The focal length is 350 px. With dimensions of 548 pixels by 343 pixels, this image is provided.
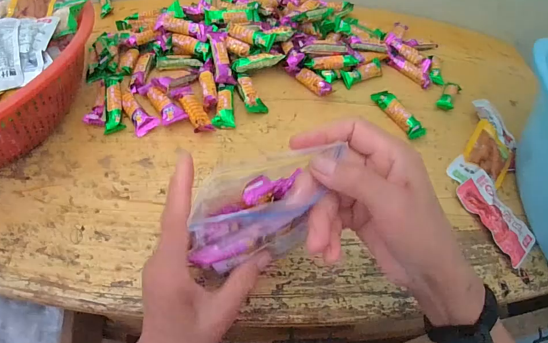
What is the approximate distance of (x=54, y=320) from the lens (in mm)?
339

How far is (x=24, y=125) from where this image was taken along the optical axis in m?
0.33

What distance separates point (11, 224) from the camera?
32.6 centimetres

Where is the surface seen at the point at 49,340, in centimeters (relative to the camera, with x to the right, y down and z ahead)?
(-26.9, 21.0, 33.4)

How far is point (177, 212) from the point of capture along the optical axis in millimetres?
233

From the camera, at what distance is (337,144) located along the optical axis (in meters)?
0.25

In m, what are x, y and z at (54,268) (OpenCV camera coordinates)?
(-0.224, 0.101, 0.304)

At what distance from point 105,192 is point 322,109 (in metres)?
0.31

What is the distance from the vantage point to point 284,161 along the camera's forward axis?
0.811ft

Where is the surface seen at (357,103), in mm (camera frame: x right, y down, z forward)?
(126, -100, 510)

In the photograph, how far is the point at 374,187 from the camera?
21.8 centimetres

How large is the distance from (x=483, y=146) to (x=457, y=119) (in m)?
0.08

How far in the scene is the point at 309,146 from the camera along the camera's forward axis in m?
0.25

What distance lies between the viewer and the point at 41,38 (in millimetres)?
345
